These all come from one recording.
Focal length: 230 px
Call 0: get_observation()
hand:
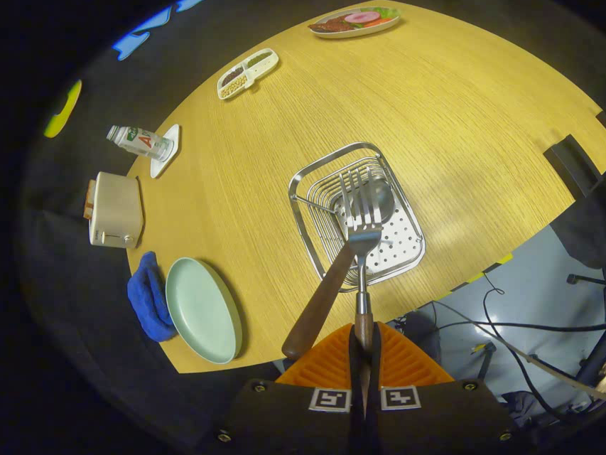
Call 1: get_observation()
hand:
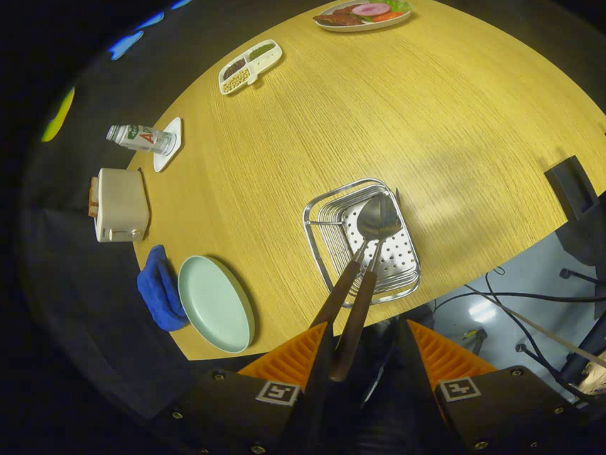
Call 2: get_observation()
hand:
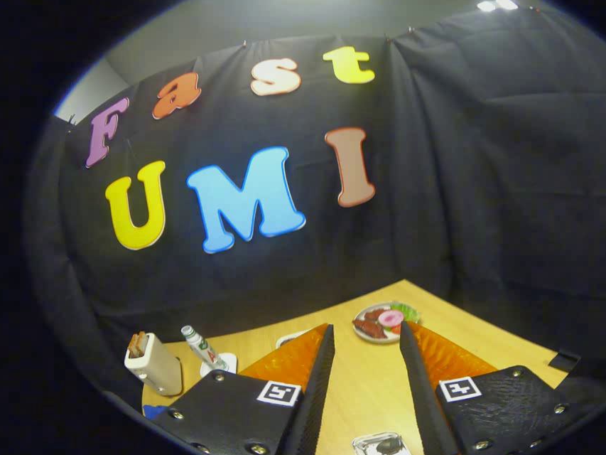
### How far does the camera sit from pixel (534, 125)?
About 35.2 cm

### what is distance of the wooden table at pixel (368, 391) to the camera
About 38.8 cm

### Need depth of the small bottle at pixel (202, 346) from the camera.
About 54.6 cm

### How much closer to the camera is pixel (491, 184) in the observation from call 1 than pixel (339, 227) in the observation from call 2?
63.4 cm

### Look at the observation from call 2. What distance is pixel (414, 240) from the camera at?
About 85.0 cm

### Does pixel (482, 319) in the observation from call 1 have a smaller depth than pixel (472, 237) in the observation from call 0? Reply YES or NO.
NO

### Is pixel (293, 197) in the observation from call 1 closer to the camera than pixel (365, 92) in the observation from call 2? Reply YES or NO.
YES

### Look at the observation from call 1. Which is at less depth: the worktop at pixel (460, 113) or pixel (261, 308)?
The worktop at pixel (460, 113)

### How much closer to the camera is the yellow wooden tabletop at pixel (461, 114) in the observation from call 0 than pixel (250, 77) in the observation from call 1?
16.6 cm

